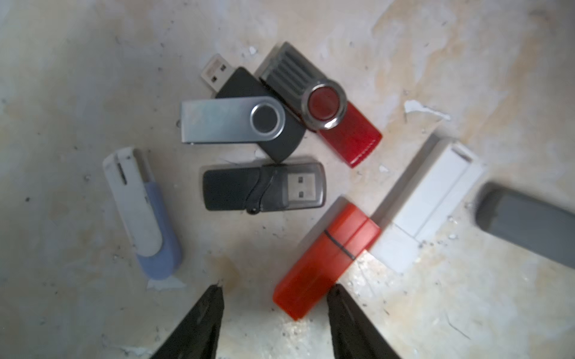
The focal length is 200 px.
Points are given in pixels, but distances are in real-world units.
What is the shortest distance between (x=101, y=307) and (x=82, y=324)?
15mm

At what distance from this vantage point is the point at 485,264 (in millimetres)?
87

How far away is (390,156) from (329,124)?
31mm

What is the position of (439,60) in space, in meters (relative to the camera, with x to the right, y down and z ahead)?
(0.065, -0.046, 0.082)

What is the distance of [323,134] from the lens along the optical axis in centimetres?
8.1

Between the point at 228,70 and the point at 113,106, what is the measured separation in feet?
0.188

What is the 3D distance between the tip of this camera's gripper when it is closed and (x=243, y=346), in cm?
3.0

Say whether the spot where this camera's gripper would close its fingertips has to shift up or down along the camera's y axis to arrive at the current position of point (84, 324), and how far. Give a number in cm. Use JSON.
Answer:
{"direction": "down", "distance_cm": 1.9}

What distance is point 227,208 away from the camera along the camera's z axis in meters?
0.085

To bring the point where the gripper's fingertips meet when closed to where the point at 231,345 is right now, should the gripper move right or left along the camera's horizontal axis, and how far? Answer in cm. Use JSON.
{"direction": "left", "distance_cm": 2.3}

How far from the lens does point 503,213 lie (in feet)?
0.257

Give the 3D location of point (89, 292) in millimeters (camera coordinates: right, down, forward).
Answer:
(-97, 53, 102)

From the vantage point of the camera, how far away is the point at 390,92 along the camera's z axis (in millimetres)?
84

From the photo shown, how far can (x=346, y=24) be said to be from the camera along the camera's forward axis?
3.29 inches

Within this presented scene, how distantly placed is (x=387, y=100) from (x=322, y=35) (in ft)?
0.122

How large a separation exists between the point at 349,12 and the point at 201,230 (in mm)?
110

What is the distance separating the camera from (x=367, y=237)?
0.083 meters

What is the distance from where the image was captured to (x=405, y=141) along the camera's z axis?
8.5 cm

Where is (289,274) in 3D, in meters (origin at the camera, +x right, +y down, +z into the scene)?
(0.004, 0.040, 0.090)

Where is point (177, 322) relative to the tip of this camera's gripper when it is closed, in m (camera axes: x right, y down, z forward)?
(-0.050, 0.015, 0.004)

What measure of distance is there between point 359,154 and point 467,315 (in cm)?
8.4

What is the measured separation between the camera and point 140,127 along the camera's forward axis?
94 mm
